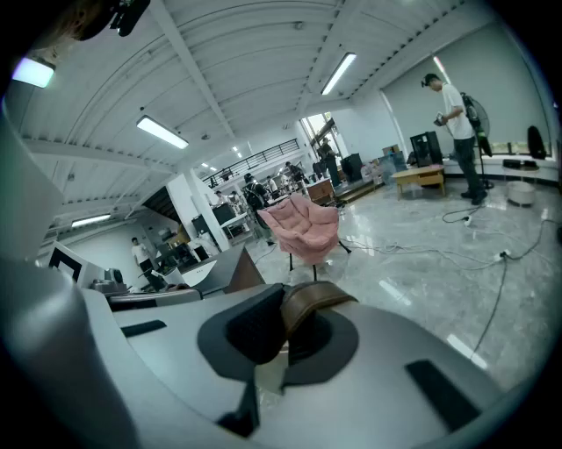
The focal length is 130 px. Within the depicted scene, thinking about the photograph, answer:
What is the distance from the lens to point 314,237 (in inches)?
53.83

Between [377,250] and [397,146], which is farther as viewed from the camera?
[397,146]

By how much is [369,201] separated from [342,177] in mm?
2214

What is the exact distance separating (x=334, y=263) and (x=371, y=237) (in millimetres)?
618

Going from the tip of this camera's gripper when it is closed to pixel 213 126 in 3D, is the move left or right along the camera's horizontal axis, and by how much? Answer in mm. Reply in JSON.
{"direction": "left", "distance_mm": 1434}

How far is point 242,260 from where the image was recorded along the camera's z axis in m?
0.71

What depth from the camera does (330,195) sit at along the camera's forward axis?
336.3cm

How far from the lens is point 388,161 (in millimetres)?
2608

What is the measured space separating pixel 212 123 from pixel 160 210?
378.5cm

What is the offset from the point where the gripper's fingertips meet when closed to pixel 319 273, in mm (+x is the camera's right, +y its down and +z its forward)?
(410, 513, 1261)

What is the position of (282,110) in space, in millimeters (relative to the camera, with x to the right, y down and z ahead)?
(1, -2847, 2795)

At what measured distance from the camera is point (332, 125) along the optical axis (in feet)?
14.93

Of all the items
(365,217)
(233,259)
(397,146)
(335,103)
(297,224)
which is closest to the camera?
(233,259)

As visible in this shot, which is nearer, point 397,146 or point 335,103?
point 397,146

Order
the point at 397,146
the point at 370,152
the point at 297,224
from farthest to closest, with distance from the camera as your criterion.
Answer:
the point at 370,152, the point at 397,146, the point at 297,224

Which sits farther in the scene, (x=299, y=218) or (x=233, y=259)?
(x=299, y=218)

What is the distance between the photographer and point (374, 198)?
2596 millimetres

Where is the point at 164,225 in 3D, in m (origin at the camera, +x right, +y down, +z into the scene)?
(-4.319, 0.158, 3.935)

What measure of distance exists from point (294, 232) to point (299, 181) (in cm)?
383.5

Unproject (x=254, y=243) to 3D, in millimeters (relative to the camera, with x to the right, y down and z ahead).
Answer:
(-721, 562, 3340)

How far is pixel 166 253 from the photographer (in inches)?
127.21

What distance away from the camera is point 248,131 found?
299.0cm

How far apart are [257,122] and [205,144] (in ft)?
4.72

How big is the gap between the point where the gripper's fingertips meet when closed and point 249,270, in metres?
0.73

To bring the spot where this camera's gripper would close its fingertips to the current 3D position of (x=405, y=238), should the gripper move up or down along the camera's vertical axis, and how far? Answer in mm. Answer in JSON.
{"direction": "down", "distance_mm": 129}

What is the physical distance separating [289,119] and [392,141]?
112.62 inches

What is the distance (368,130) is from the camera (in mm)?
3120
